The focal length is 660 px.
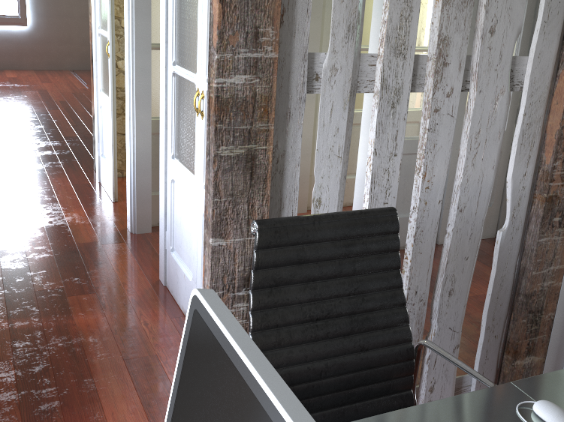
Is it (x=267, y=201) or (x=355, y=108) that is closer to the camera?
(x=267, y=201)

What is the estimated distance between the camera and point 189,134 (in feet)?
9.84

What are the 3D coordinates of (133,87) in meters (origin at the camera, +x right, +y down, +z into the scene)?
(-0.88, -0.74, 3.94)

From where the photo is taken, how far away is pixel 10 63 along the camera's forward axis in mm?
10498

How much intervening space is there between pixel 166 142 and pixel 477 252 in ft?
5.37

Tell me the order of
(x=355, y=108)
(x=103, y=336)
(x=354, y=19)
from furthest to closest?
(x=355, y=108)
(x=103, y=336)
(x=354, y=19)

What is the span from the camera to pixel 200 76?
273cm

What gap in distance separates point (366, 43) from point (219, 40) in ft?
17.3

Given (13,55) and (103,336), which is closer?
(103,336)

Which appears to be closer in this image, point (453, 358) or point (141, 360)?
point (453, 358)

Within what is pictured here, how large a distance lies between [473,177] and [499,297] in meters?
0.54

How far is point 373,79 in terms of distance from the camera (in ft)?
6.66

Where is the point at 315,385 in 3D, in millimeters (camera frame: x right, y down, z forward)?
(87, 453, 1727)

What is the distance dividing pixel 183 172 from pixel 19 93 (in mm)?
6429

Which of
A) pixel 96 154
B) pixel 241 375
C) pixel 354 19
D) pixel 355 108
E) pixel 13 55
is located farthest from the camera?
pixel 13 55

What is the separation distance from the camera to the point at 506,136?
14.2 ft

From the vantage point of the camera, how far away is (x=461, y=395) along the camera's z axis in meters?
1.49

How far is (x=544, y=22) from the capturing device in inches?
87.2

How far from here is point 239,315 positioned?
6.67 feet

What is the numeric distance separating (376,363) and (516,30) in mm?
1192

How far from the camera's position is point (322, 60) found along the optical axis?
1936mm

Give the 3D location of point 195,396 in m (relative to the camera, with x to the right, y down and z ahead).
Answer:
(-0.10, 0.22, 0.79)

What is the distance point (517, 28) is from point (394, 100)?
20.0 inches
